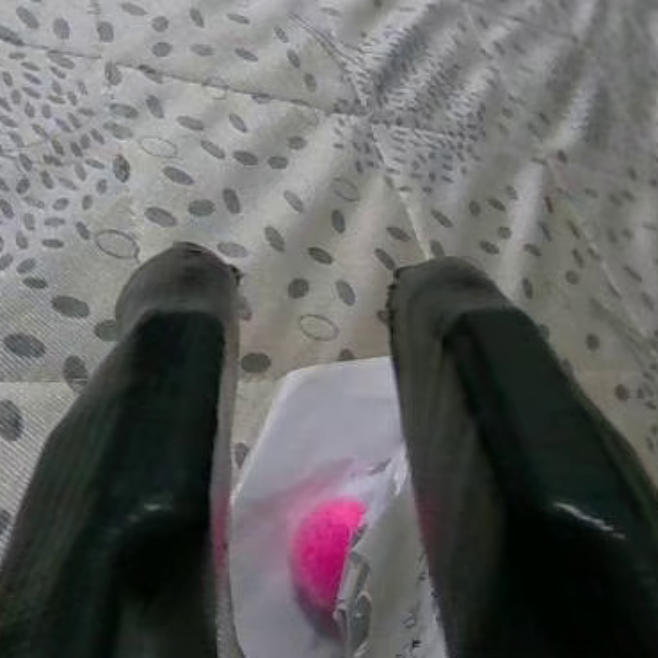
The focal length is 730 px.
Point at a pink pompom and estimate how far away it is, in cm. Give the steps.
Pixel: (322, 539)
Edge pixels: (305, 600), (337, 499)
Size in the image = √((337 − 305)² + (600 − 499)²) = 106 px
True size ≈ 2.2 cm
Distance = focal length × true size / size in the image = 730 × 2.2 / 106 = 15.2 cm
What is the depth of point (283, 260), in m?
0.207
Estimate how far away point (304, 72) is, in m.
0.265
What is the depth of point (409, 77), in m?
0.300
